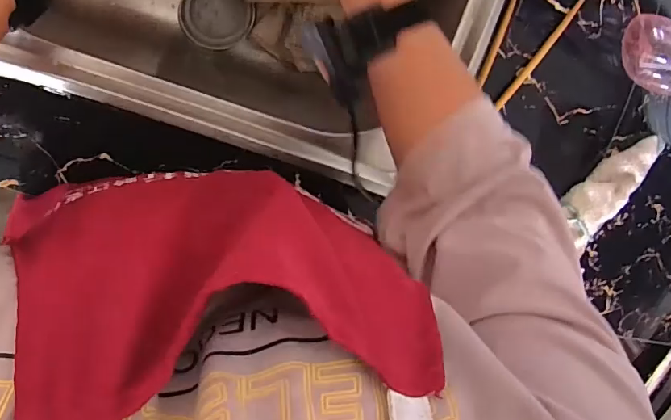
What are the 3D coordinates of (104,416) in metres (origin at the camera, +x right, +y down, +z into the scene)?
(-0.074, 0.074, 0.147)

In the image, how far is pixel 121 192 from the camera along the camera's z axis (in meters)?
0.298

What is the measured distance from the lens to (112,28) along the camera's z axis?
0.497 m

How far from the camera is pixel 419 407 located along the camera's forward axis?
0.181 meters

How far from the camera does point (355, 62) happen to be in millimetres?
344

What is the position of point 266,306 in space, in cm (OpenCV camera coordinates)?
(-2.9, 4.2, 21.2)

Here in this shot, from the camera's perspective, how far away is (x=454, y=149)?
1.005 ft

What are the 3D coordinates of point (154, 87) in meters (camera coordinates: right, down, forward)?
(-0.141, -0.097, 0.365)

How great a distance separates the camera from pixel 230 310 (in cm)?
21.1

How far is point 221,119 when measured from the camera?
38.8 centimetres

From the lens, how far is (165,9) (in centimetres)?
50.1

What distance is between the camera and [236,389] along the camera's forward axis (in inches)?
6.65
